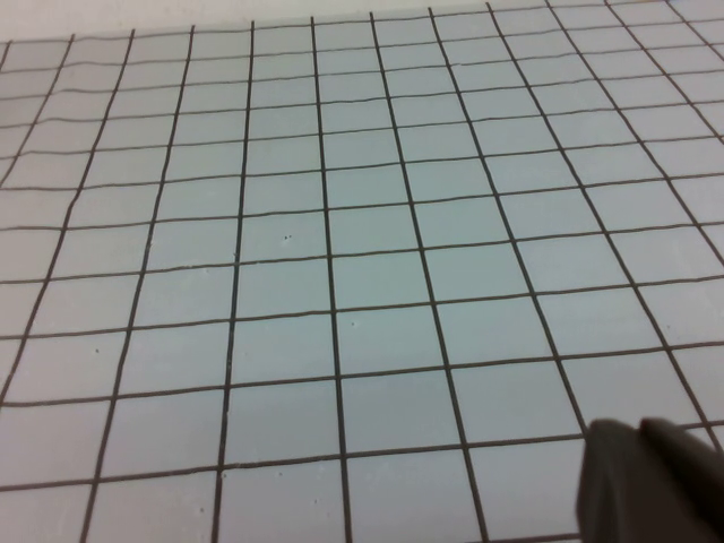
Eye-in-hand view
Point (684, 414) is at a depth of 30.1 centimetres.
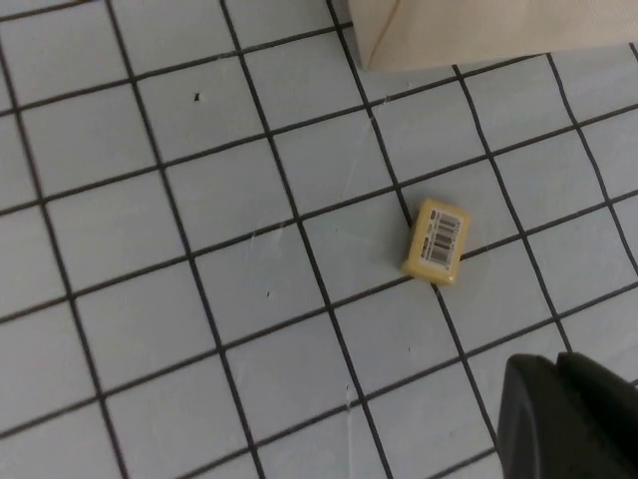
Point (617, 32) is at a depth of 27.4 centimetres.
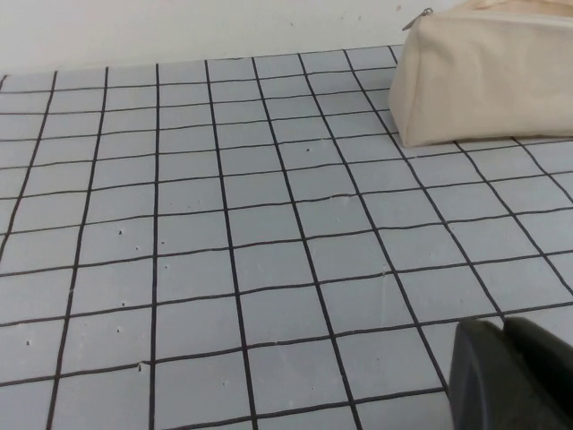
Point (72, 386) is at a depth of 27.7 centimetres.
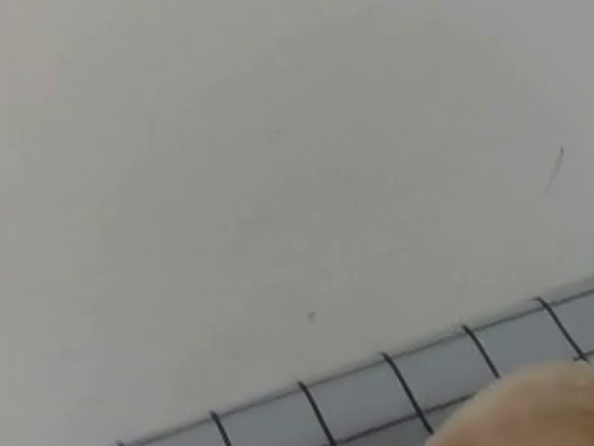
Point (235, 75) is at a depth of 55.7 centimetres.
